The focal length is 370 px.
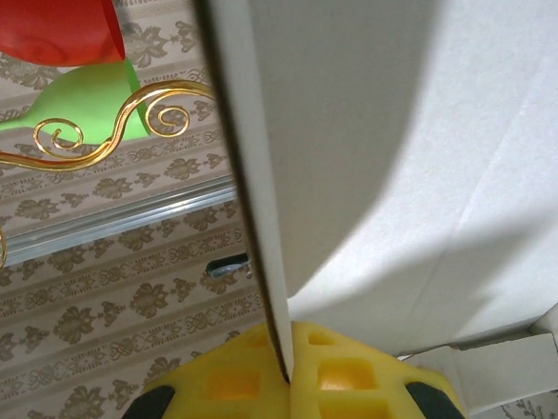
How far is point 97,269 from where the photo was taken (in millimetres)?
730

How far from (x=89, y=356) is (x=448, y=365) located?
66.6cm

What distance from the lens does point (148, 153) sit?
2.164 feet

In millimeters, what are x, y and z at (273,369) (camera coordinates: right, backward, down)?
(-1, -70, 30)

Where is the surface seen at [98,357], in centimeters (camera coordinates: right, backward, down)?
(-31.6, -65.6, 25.9)

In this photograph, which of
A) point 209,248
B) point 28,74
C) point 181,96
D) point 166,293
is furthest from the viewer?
point 209,248

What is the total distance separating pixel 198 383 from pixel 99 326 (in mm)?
712

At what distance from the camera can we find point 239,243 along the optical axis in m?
0.763

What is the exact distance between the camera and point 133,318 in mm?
688

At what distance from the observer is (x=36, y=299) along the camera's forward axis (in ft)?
2.293

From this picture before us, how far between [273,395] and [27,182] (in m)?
0.699

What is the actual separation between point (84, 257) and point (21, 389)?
23.9 centimetres

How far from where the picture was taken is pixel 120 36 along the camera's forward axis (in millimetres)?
324

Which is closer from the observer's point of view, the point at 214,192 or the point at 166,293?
the point at 166,293

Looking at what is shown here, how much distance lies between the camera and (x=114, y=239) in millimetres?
759

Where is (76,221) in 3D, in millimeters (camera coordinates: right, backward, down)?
(-400, -739, 23)

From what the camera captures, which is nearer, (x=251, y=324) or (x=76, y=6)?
(x=76, y=6)

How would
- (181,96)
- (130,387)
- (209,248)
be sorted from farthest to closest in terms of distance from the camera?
(209,248)
(130,387)
(181,96)

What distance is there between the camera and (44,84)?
0.483 metres

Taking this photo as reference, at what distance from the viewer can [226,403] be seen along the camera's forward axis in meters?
0.060

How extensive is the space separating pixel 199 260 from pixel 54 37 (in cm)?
51.0

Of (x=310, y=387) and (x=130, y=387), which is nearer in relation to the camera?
(x=310, y=387)

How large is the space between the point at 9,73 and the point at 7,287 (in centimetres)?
44.2
